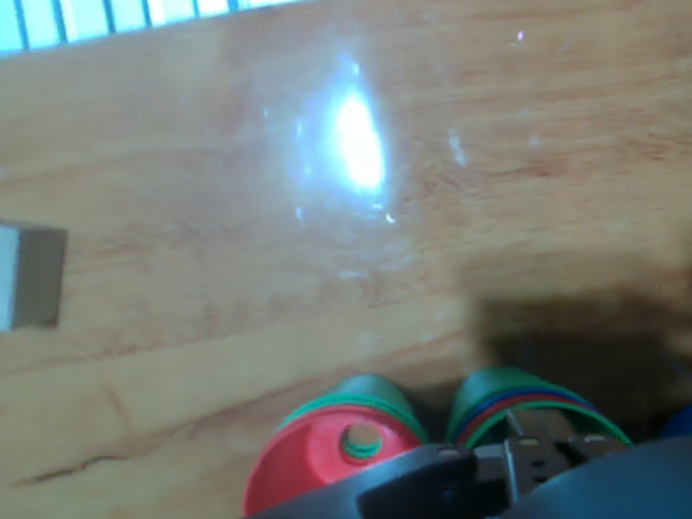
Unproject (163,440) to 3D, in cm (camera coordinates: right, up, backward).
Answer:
(-9.8, -9.8, -42.5)

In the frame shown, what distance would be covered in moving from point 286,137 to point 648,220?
199 millimetres

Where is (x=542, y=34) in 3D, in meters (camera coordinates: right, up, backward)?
(0.104, 0.119, -0.398)

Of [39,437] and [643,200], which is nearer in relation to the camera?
[643,200]

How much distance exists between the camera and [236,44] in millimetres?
410

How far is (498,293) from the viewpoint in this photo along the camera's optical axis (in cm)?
40.8

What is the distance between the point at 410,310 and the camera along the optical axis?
41.2 cm

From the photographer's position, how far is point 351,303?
16.28 inches

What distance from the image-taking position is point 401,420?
0.312 m

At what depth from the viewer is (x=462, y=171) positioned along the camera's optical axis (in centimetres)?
40.5

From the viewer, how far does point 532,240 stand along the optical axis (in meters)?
0.405

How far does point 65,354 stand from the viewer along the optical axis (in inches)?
16.76

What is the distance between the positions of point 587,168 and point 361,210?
4.87 inches

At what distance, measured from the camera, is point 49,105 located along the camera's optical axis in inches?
16.47

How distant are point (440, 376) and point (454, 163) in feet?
0.378

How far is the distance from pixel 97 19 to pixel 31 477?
0.248m

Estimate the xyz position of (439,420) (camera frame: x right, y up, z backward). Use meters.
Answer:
(0.050, -0.087, -0.413)

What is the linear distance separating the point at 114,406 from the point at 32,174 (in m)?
0.131

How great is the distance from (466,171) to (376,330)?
0.098m

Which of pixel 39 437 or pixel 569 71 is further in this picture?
pixel 39 437
